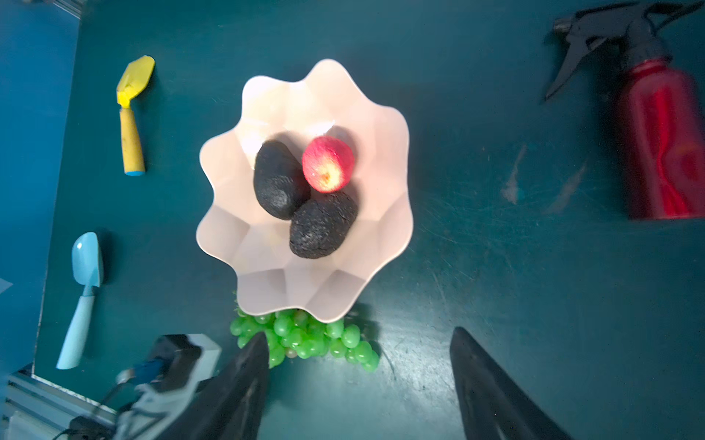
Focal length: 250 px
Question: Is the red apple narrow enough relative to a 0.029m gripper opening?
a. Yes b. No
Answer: b

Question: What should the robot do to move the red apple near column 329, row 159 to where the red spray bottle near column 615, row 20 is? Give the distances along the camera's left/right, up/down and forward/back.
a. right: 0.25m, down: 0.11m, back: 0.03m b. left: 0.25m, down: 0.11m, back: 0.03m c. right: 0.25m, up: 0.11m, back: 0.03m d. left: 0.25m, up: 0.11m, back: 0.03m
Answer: c

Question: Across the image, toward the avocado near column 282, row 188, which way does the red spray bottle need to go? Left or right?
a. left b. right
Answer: a

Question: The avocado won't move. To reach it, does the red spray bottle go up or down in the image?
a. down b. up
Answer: a

